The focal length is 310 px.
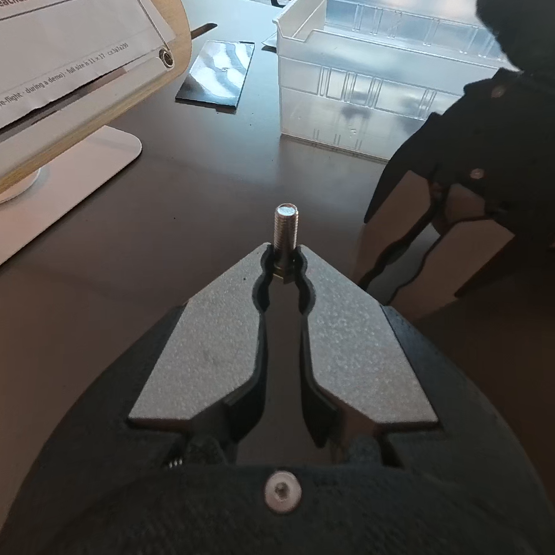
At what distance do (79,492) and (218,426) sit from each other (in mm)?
25

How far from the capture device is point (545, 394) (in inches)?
7.59

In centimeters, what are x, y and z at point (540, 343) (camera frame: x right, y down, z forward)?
(18.6, 4.7, 21.4)

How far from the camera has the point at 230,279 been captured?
108 mm

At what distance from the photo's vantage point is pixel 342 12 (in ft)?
1.292

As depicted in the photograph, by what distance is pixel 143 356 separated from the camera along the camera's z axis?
0.080m

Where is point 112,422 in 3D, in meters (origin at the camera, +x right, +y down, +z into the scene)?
(-0.034, 0.030, 0.065)

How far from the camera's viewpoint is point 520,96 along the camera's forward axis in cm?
14.7

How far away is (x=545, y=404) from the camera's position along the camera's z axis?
0.189 meters

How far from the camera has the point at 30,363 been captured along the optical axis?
0.611ft

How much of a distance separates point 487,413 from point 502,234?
0.121 meters

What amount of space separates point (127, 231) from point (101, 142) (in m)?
0.125

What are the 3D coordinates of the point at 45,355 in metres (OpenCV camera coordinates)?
(-0.138, 0.047, 0.189)

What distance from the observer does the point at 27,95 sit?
0.169m

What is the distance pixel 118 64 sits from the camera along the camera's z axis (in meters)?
0.208

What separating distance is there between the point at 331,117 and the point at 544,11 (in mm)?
241
